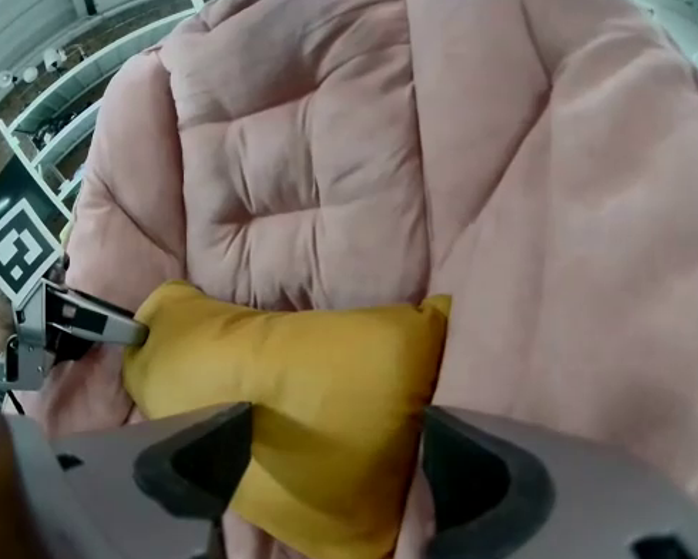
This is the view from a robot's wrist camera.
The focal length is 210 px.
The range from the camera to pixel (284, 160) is 22.9 cm.
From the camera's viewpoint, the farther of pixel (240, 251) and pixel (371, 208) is pixel (240, 251).
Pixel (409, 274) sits 19.2 cm from the camera.
